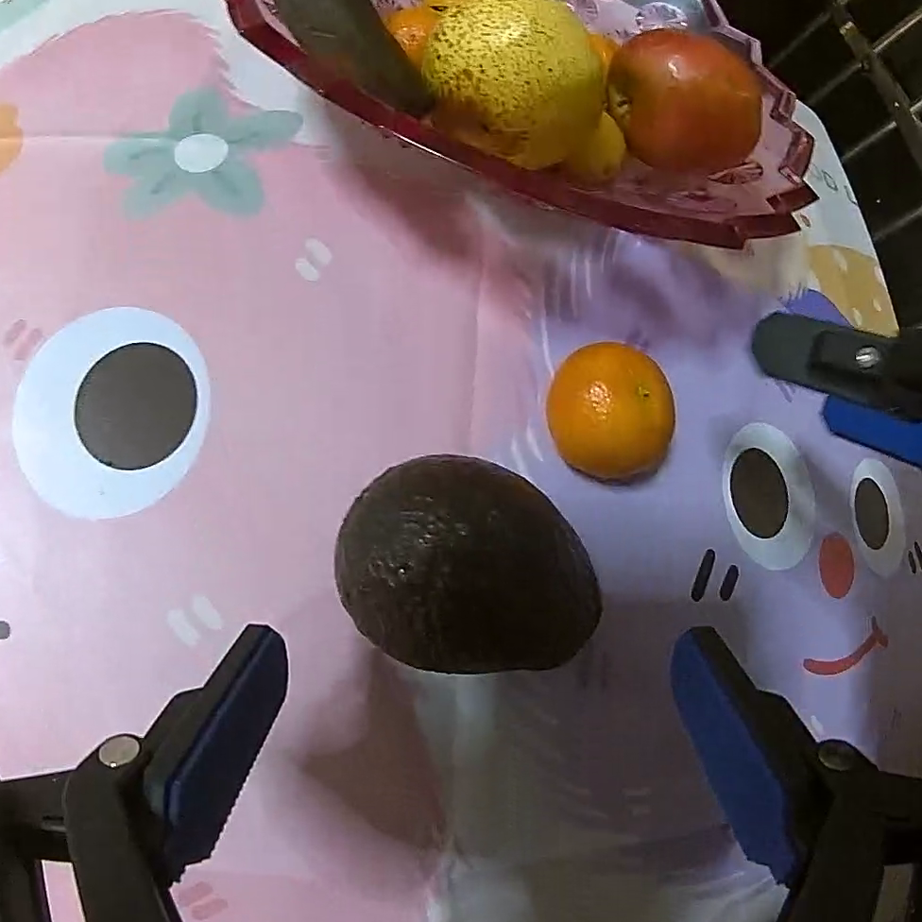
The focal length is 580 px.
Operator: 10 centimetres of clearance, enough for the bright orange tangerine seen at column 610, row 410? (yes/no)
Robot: Yes.
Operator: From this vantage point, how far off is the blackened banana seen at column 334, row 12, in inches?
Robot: Approx. 5 inches.
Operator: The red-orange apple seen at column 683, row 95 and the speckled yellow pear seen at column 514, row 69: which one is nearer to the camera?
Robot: The speckled yellow pear.
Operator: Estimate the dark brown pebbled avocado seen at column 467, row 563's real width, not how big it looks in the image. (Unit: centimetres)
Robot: Approx. 7 centimetres.
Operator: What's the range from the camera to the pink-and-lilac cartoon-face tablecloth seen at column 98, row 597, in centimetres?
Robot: Approx. 14 centimetres.
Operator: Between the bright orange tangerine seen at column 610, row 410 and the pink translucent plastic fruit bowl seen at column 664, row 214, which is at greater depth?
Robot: The bright orange tangerine.
